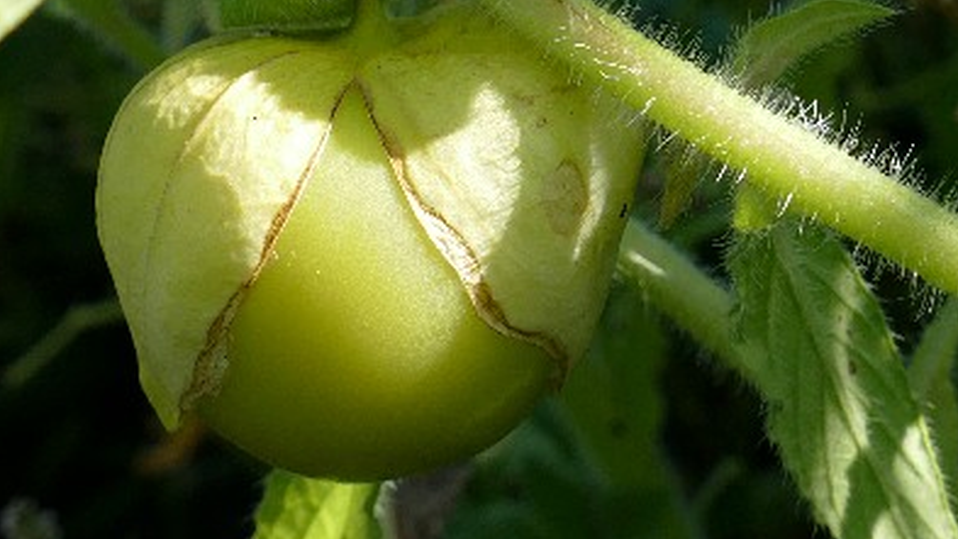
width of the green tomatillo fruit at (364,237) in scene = 4.1 cm.
